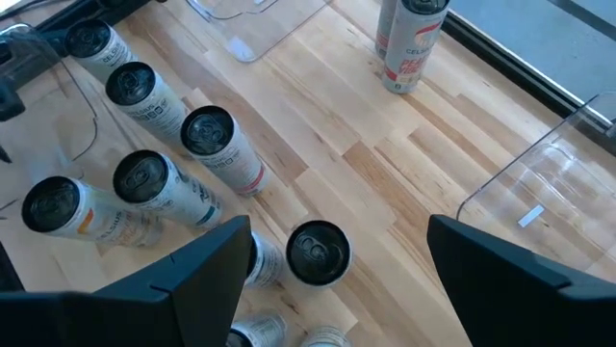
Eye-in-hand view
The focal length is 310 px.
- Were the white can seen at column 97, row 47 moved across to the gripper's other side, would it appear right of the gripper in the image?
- Yes
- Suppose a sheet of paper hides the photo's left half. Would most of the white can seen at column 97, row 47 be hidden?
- Yes
